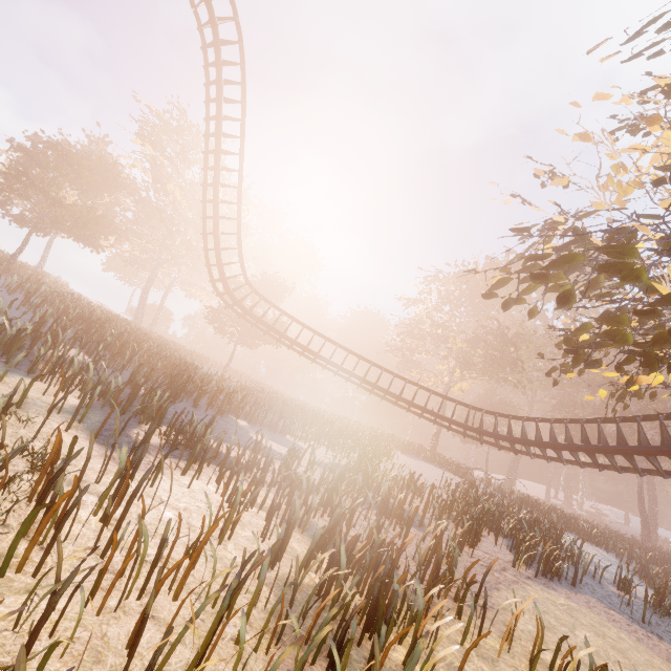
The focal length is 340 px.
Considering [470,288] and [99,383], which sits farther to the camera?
[470,288]

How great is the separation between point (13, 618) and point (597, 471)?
90.0 metres

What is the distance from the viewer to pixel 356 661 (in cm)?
441

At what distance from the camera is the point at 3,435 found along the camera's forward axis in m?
4.75

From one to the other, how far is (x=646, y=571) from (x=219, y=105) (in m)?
39.1

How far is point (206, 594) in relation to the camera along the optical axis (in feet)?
13.3

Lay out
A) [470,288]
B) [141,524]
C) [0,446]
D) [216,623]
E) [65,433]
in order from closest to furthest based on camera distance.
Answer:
[216,623]
[141,524]
[0,446]
[65,433]
[470,288]

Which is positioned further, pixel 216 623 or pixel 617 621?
pixel 617 621

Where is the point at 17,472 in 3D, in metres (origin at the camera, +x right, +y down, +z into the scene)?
(-4.50, 1.93, 4.74)

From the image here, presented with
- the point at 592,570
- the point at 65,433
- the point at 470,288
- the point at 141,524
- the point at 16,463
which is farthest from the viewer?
the point at 470,288

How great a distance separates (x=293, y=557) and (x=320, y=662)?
83.7 inches

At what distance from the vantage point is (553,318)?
55.0 m

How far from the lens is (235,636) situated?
3994 mm

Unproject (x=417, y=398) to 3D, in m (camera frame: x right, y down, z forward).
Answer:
(17.85, 13.75, 72.75)

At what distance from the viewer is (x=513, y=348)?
118 ft

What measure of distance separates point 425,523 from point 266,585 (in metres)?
8.31

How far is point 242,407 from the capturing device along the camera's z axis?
16.7 meters

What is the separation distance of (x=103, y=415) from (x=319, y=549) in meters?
6.43

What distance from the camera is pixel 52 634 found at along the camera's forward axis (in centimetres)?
311

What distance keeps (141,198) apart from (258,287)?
15855mm

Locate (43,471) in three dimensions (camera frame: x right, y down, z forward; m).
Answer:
(-4.09, 1.90, 4.70)

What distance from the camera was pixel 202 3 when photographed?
17547mm

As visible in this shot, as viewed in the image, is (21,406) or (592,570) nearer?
(21,406)
